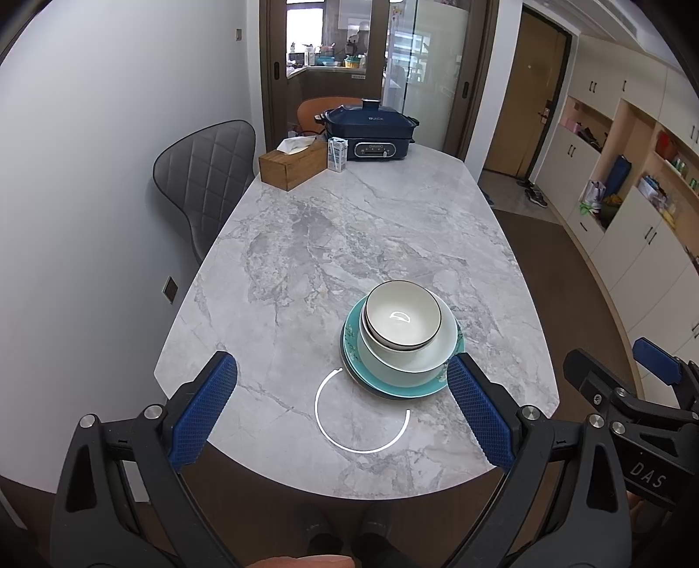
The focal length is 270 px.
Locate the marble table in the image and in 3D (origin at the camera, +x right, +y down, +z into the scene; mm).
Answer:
[349,227], at (18, -133, 665)

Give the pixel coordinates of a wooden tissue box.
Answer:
(292, 164)

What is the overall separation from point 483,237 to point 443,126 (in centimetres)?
185.3

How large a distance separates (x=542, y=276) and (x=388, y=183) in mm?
1800

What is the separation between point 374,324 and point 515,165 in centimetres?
375.6

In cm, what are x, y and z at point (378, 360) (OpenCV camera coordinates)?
(5.0, 11.2, 36.5)

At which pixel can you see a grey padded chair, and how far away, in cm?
(203, 175), 88.7 cm

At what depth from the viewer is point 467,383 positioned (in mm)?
95

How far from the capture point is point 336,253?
60.2 cm

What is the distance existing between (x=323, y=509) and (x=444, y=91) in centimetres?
283.8

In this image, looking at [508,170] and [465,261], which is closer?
[465,261]

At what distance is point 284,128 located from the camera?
1.877 metres

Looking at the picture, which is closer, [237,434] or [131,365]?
[237,434]

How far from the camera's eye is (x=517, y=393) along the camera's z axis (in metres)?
0.394

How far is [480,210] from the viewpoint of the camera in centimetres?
77.4

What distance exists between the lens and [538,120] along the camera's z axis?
2289 mm

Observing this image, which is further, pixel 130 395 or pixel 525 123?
pixel 525 123

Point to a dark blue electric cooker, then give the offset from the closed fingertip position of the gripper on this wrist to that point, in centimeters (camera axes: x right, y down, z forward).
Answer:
(369,131), offset (9.3, -55.5, 70.2)

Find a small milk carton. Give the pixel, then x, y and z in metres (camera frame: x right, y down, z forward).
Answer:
(337, 153), at (-0.015, -0.416, 0.810)

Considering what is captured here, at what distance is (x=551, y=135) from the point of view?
243.4 cm

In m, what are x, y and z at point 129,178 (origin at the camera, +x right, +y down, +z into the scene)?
(-0.764, -0.369, 0.684)

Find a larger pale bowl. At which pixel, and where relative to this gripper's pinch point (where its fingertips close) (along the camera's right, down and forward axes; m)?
(419, 361), offset (0.110, 0.079, 0.231)

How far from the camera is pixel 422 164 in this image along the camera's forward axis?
96.2 centimetres
